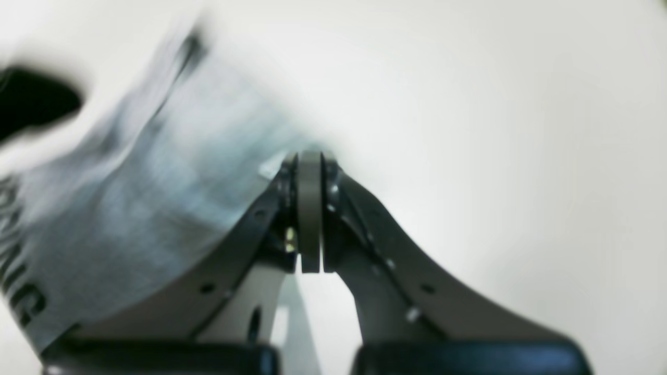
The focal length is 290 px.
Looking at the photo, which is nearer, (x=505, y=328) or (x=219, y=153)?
(x=505, y=328)

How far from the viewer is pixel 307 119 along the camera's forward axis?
234 millimetres

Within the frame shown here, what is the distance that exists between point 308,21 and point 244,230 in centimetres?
24.4

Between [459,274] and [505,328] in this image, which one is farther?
[459,274]

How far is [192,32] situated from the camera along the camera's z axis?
0.257m

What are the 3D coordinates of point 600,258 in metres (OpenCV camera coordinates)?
(0.199, 0.053, 0.210)

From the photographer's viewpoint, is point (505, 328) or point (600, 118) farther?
point (600, 118)

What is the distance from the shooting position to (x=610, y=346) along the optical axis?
194mm

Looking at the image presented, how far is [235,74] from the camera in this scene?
245 millimetres

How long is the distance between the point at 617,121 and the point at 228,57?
343mm

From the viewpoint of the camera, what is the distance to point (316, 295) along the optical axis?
0.646ft

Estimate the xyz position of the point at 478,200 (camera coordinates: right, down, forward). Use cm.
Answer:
(11.1, 0.9, 21.9)

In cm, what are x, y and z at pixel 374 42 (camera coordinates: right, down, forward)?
(3.7, -13.0, 25.5)

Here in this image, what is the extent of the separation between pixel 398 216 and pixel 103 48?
0.287 meters

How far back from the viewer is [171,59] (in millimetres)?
249

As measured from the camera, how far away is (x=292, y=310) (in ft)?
0.637

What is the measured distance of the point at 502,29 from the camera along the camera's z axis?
0.265m

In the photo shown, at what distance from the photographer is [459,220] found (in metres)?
0.215

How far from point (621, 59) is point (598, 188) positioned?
13.6 centimetres

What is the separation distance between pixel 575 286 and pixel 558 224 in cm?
4.5

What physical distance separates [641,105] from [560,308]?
0.657 feet
